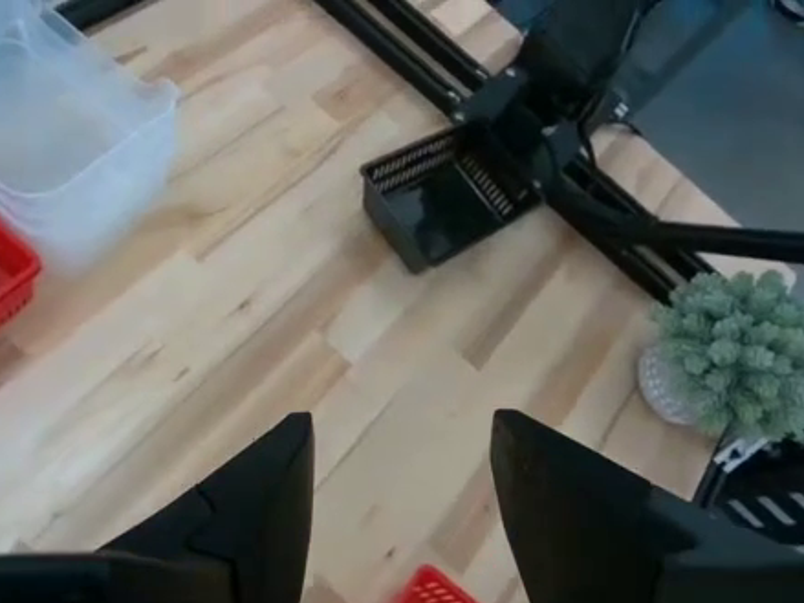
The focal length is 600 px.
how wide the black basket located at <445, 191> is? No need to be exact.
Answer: roughly 11 cm
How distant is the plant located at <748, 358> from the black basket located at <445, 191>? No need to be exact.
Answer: roughly 31 cm
